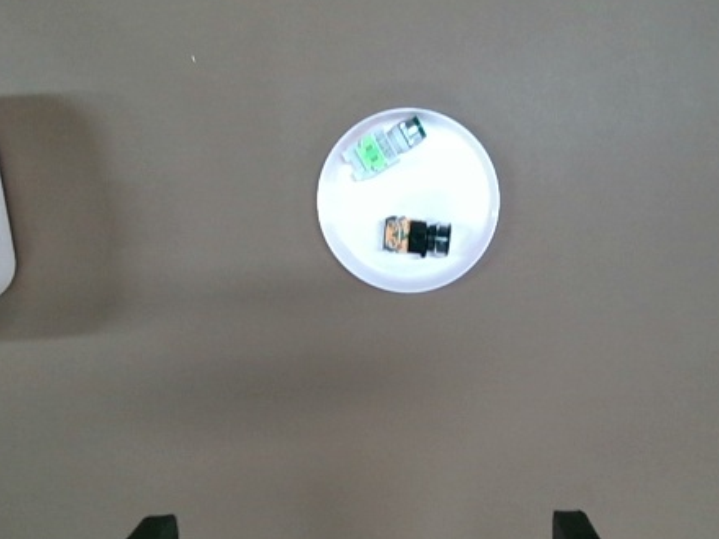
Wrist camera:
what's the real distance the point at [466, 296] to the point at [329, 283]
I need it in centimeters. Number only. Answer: 14.7
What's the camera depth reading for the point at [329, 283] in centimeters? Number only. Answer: 68.1
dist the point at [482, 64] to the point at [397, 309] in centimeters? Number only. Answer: 26.5
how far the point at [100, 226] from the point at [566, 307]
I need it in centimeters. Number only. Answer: 50.5
